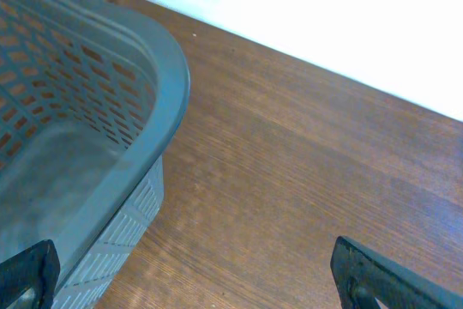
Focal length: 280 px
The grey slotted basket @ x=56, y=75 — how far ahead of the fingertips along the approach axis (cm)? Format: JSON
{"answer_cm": 28.1}
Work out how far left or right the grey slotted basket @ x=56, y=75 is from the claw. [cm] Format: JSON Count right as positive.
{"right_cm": -17.6}
